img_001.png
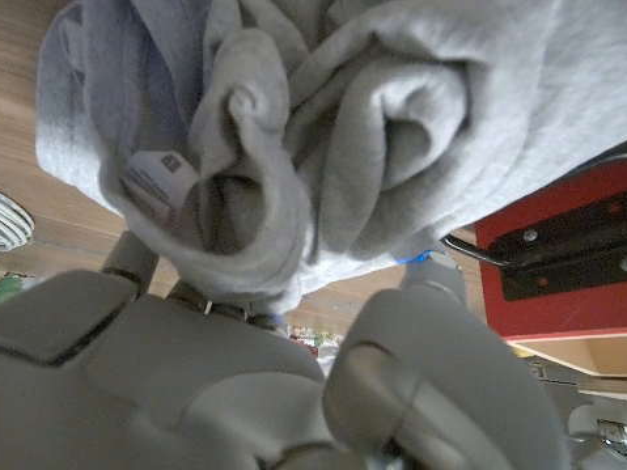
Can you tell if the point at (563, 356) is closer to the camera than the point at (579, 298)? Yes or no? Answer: No
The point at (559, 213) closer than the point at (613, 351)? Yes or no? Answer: Yes
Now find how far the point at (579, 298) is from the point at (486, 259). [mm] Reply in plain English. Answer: I get 48 mm.
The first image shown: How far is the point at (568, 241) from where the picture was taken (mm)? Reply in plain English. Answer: Looks like 199 mm.
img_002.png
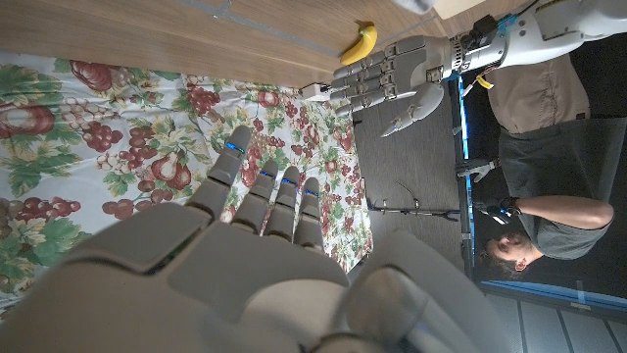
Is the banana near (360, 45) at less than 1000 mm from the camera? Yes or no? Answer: Yes
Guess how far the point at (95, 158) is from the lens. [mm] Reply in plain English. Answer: Roughly 445 mm from the viewpoint.
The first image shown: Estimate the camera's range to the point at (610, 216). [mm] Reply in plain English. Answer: 191 mm or so.
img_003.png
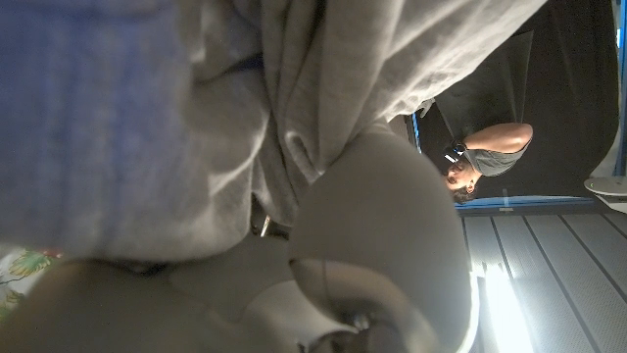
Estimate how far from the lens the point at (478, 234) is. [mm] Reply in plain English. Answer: I'd estimate 1768 mm.
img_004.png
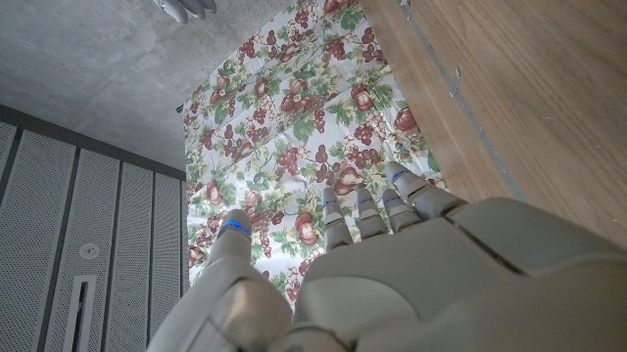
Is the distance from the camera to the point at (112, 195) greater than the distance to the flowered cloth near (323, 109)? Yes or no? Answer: Yes
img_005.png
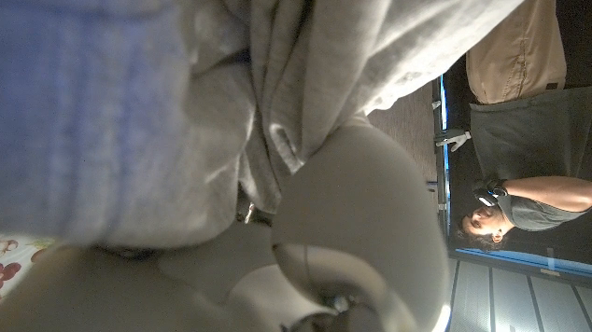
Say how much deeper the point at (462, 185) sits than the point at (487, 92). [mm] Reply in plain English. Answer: Roughly 685 mm.
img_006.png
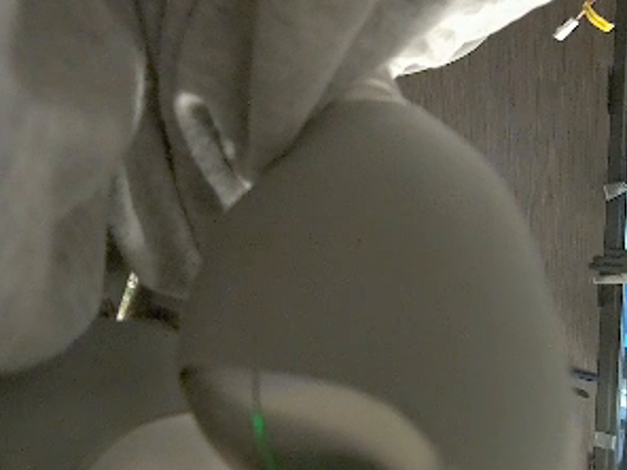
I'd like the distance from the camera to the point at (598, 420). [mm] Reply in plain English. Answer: About 2068 mm from the camera.
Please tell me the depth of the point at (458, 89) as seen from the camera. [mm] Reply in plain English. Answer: 2034 mm or so.
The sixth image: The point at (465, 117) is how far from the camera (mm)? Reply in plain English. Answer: Approximately 2045 mm.
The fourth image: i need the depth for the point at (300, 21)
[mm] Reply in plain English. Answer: It's about 877 mm away.
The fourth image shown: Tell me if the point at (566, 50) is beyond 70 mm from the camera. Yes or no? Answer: Yes
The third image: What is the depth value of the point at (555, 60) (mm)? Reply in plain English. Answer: Depth: 1245 mm.
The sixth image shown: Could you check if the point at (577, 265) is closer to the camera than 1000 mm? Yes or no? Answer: No
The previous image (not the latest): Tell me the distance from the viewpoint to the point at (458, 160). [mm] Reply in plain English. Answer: Somewhere near 1806 mm.
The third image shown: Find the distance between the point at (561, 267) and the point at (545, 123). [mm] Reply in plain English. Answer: Roughly 848 mm.
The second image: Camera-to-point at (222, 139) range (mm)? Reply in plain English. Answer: It's roughly 624 mm from the lens.
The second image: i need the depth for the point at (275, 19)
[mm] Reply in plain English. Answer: About 421 mm from the camera.
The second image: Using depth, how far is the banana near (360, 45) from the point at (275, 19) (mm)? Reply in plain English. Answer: About 238 mm, straight-line.
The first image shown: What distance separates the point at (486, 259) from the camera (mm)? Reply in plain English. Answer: Its depth is about 221 mm.
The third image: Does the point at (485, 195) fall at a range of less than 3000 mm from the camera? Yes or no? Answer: Yes
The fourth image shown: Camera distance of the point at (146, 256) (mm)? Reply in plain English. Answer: Roughly 1273 mm from the viewpoint.
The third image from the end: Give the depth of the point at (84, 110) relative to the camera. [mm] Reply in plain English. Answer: Around 1065 mm.
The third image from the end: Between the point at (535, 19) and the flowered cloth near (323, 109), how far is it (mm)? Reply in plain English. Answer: Just about 577 mm.
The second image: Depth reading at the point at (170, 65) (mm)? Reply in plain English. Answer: Close to 518 mm.
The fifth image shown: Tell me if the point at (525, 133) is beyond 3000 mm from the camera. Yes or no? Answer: No
